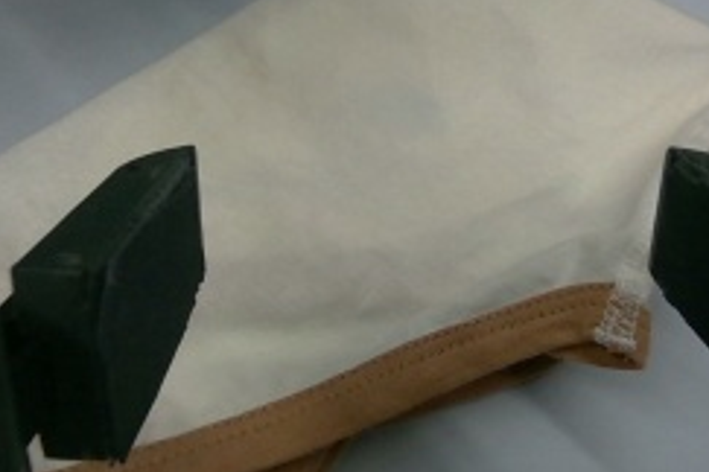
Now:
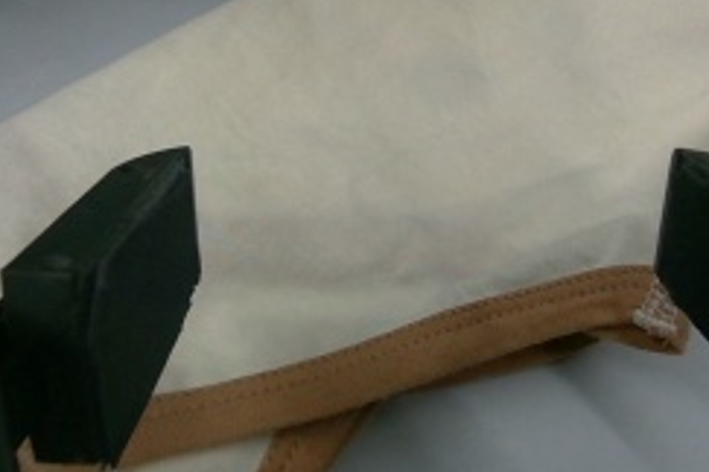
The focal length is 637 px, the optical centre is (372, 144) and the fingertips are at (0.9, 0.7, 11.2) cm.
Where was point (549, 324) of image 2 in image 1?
[512, 349]
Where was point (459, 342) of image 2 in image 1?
[422, 373]
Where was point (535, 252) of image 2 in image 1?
[494, 277]
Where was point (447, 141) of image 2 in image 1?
[404, 172]
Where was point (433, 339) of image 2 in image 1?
[397, 372]
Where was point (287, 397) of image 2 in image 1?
[252, 443]
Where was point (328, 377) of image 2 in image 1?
[292, 419]
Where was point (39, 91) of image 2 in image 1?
out of view
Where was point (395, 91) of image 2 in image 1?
[351, 126]
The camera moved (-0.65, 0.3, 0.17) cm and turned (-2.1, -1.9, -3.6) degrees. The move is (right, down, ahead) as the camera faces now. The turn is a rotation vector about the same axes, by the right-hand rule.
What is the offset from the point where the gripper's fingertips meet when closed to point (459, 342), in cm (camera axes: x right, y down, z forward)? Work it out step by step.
Match in image 1: (422, 373)
Lens distortion: small
Corrected for the turn = (422, 373) rotated by (2.1, 1.9, 3.6) degrees = (429, 351)
Disparity in x = 429 − 459 = -30 px
Pixels from centre = 429 − 372 = 57 px
Depth = (focal length × move right − pixels from centre × move ahead) ÷ disparity = (637 × (-0.65) − 57 × 0.17) ÷ (-30) = (-414.05 − 9.69) ÷ (-30) = -423.74 ÷ (-30) = 14.1 cm
Right of the camera = (x − centre x) × depth ÷ focal length = (459 − 372) × 14.1 ÷ 637 = 1.9 cm
Down from the camera = (y − centre y) × depth ÷ focal length = (342 − 144) × 14.1 ÷ 637 = 4.4 cm
From the fingertips = (right, down, depth) − fingertips = (1.9, 4.4, 14.1) − (0.9, 0.7, 11.2) = (1.0, 3.7, 2.9) cm
Between the fingers? no
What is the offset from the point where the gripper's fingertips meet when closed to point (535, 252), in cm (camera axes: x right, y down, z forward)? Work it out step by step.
Match in image 1: (494, 277)
Lens distortion: small
Corrected for the turn = (494, 277) rotated by (2.1, 1.9, 3.6) degrees = (507, 262)
Disparity in x = 507 − 535 = -28 px
Pixels from centre = 507 − 372 = 135 px
Depth = (focal length × move right − pixels from centre × move ahead) ÷ disparity = (637 × (-0.65) − 135 × 0.17) ÷ (-28) = (-414.05 − 22.95) ÷ (-28) = -437 ÷ (-28) = 15.6 cm
Right of the camera = (x − centre x) × depth ÷ focal length = (535 − 372) × 15.6 ÷ 637 = 4.0 cm
Down from the camera = (y − centre y) × depth ÷ focal length = (252 − 144) × 15.6 ÷ 637 = 2.6 cm
From the fingertips = (right, down, depth) − fingertips = (4.0, 2.6, 15.6) − (0.9, 0.7, 11.2) = (3.1, 1.9, 4.4) cm
Between the fingers? no
